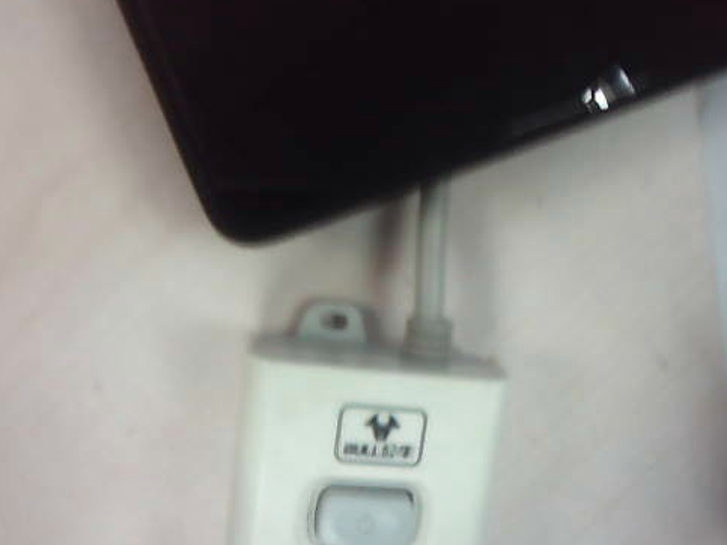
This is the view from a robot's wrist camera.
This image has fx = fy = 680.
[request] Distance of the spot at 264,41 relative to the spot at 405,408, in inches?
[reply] roughly 3.1 inches
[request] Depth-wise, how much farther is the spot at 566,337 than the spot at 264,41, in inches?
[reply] About 1.7 inches.
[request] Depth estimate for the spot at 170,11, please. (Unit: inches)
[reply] Roughly 5.2 inches.
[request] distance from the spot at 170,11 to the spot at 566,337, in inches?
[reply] Roughly 4.7 inches.
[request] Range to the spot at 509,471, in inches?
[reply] 7.2 inches from the camera.
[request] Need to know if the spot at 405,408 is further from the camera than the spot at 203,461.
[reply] no
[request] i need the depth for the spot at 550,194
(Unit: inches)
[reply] Estimated at 6.7 inches.
